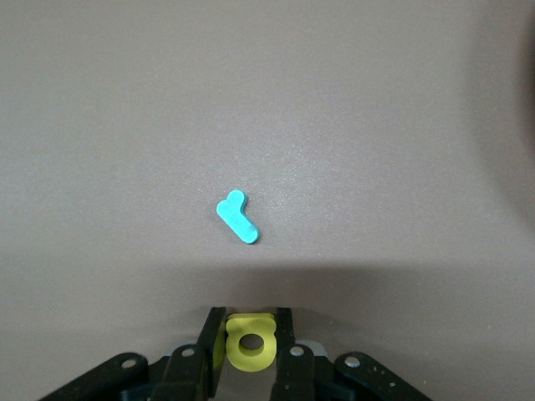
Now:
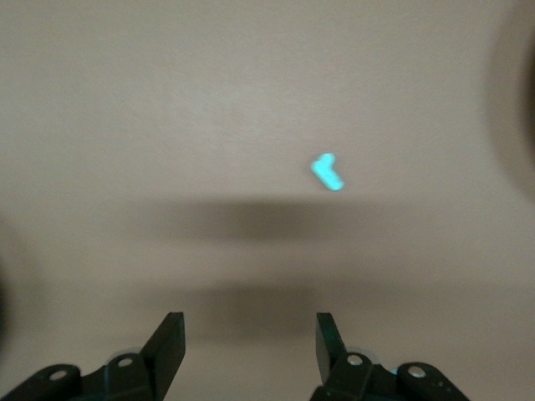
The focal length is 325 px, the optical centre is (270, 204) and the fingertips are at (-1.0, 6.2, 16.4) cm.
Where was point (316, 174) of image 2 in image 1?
[223, 219]
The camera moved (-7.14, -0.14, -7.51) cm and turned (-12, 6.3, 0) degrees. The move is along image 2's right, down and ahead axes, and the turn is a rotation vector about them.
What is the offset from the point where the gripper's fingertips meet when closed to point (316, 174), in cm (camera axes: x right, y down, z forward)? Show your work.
In image 1: (223, 219)
Lens distortion: small
With the camera's turn undone = (223, 219) rotated by (12, -6.3, 0) degrees = (185, 150)
Disparity in x = 185 - 316 = -131 px
Pixels from centre = 185 - 270 = -85 px
Depth = (focal length * move right - pixels from centre * move ahead) / disparity = (325 * (-7.14) - (-85) * (-7.51)) / (-131) = (-2320.5 - 638.35) / (-131) = -2958.85 / (-131) = 22.6 cm
Right of the camera = (x - centre x) * depth / focal length = (316 - 270) * 22.6 / 325 = 3.2 cm
Down from the camera = (y - centre y) * depth / focal length = (174 - 204) * 22.6 / 325 = -2.1 cm
Offset = (right, down, depth) - fingertips = (3.2, -2.1, 22.6) - (-1.0, 6.2, 16.4) = (4.2, -8.3, 6.2) cm
If I closed now, would that point be between the fingertips? no
